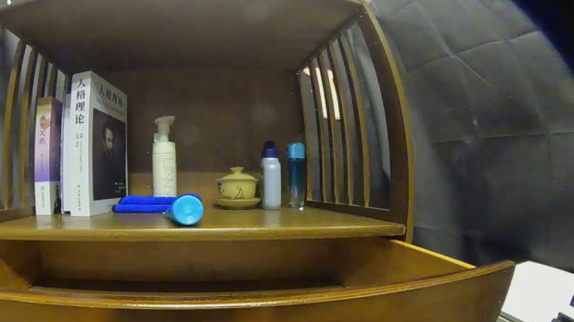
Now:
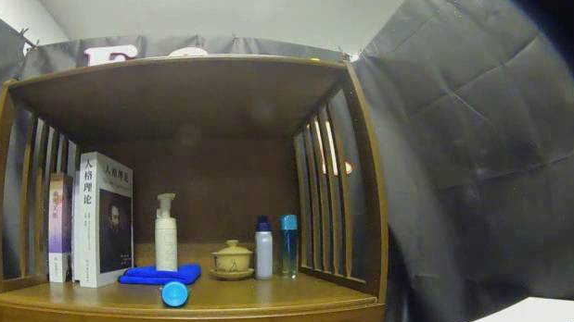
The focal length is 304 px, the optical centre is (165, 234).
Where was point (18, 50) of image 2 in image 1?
[2, 0]
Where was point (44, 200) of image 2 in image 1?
[30, 126]
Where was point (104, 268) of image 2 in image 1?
[97, 195]
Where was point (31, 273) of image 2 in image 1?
[15, 205]
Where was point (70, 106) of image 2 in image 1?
[60, 29]
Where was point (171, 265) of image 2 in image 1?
[170, 191]
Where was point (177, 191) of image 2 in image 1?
[176, 116]
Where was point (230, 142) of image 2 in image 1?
[230, 72]
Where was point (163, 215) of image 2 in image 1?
[161, 139]
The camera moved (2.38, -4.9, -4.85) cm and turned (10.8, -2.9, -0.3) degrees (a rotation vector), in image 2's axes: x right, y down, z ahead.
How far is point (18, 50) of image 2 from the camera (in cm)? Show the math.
Match in image 1: (2, 0)
Lens distortion: too large to triangulate
Depth ≈ 124.5 cm
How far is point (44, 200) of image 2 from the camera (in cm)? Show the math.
Match in image 1: (30, 126)
Lens distortion: too large to triangulate
Depth ≈ 55.0 cm
